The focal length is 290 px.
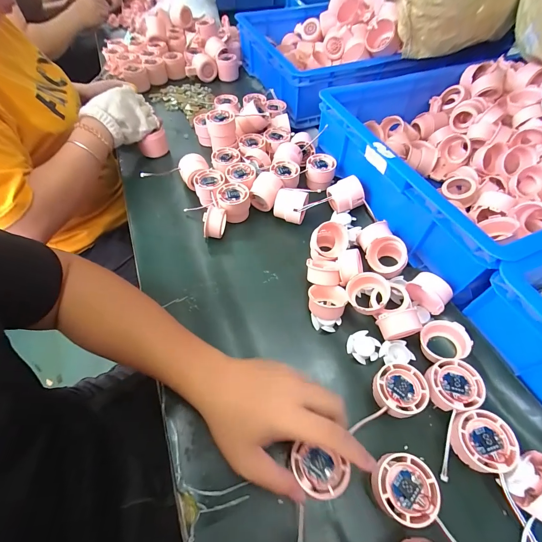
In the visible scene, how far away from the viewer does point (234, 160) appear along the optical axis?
534 millimetres

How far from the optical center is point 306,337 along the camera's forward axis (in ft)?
1.303

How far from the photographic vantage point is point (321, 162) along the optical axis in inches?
21.01

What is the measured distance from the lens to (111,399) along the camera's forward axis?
412mm

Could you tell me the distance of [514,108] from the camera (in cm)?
52.2

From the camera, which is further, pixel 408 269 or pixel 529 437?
pixel 408 269

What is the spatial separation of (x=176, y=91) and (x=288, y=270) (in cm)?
64.4

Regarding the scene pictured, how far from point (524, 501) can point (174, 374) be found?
354 millimetres

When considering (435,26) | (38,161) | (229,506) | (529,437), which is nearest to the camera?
(229,506)

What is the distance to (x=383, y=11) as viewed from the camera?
657 mm

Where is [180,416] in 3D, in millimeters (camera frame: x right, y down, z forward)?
(-104, 168, 331)

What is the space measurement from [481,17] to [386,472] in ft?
2.616

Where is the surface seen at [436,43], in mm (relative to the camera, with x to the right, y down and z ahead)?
(335, -461, 582)

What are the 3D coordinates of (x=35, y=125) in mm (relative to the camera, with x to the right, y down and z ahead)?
(-394, -243, 480)

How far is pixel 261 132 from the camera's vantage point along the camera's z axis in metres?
0.593

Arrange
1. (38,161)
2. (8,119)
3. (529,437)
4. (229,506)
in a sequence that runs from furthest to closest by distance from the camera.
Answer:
(38,161) > (8,119) > (529,437) > (229,506)

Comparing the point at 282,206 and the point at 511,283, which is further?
the point at 282,206

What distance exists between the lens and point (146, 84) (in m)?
0.799

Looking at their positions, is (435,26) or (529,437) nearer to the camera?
(529,437)

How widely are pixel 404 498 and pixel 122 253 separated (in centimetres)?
64.2

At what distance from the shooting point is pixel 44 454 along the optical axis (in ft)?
0.854

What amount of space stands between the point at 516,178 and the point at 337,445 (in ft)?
1.692

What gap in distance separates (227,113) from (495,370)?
22.65 inches
